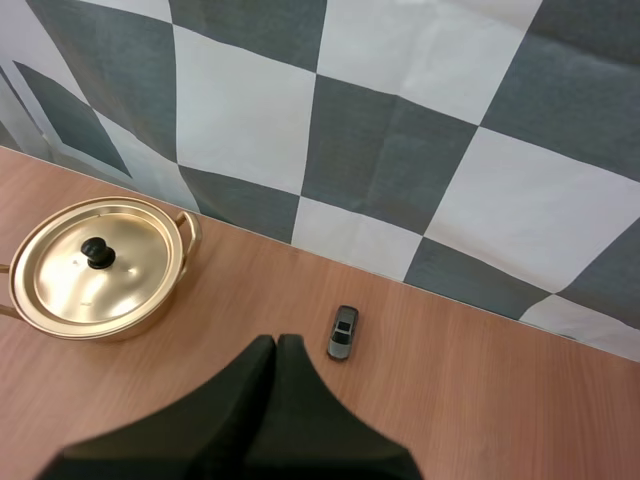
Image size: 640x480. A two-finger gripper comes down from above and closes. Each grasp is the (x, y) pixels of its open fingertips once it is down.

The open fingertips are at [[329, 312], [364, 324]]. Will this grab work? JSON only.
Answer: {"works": true}

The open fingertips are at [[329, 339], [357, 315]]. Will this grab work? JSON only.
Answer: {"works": false, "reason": "finger_hits_object"}

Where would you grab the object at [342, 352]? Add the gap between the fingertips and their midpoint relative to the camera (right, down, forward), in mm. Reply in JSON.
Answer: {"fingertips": [[323, 329], [360, 340]], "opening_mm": 46, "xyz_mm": [24, 108, 462]}

